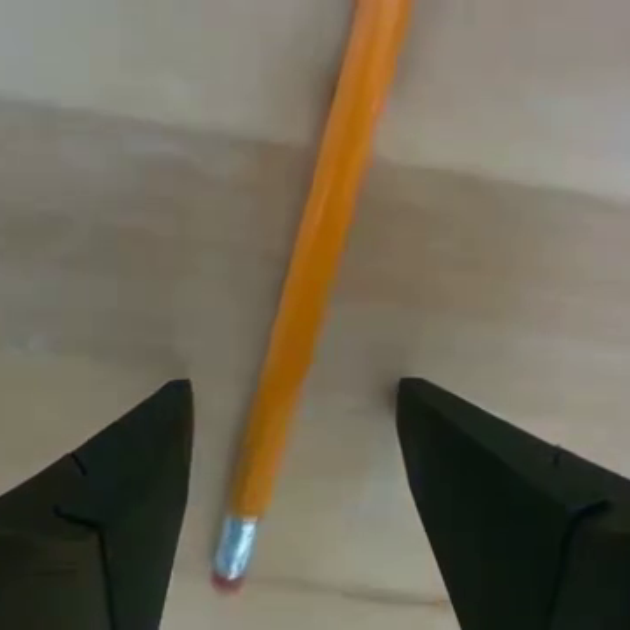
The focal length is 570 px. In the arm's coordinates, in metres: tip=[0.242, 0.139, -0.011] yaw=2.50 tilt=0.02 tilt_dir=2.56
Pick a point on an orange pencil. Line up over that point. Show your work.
Orange pencil: pixel (310, 282)
Spot straight below the gripper: (311, 413)
Error right in the picture ≈ -0.001 m
Error up in the picture ≈ 0.027 m
Picture right, in the arm's axes = (cos(yaw), sin(yaw)) = (cos(2.50), sin(2.50)) = (-0.801, 0.598)
Picture up, in the arm's axes = (-sin(yaw), cos(yaw)) = (-0.598, -0.801)
Move = error right × picture right + error up × picture up = -0.001 × (-0.801, 0.598) + 0.027 × (-0.598, -0.801) = (-0.015, -0.022) m
New position = tip + move = (0.242, 0.139) + (-0.015, -0.022) = (0.227, 0.117) m
Distance to move = √((-0.015)² + (-0.022)²) = 0.027 m
Already lined up (within 0.02 m)? 0.027 ≥ 0.02, so no
